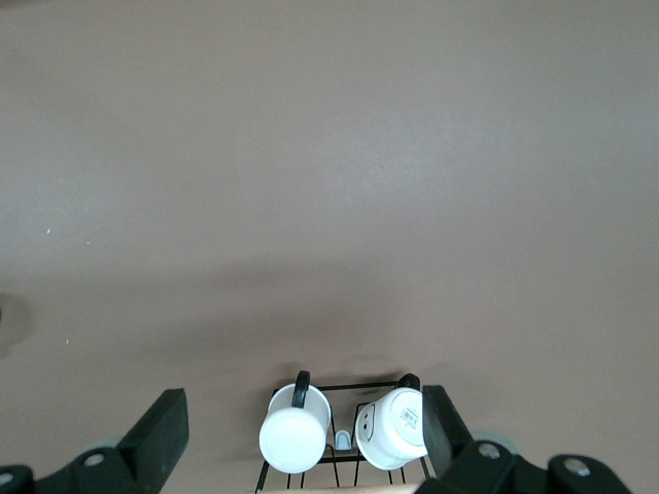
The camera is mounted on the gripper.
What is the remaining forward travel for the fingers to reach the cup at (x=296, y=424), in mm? 322 millimetres
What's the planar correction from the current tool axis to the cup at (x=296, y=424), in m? Left by 0.032 metres, down by 0.204 metres
